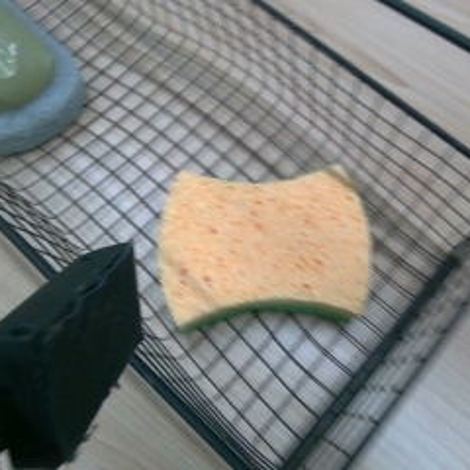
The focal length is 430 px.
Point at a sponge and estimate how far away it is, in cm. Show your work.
Pixel: (265, 243)
Edge pixels: (159, 252), (370, 244)
Size in pixels = √((370 − 159)² + (252 − 244)²) = 211 px
Physical size ≈ 9.9 cm
Depth = focal length × physical size / size in pixels = 430 × 9.9 / 211 = 20.2 cm
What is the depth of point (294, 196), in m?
0.210
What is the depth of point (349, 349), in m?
0.210
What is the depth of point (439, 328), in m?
0.216
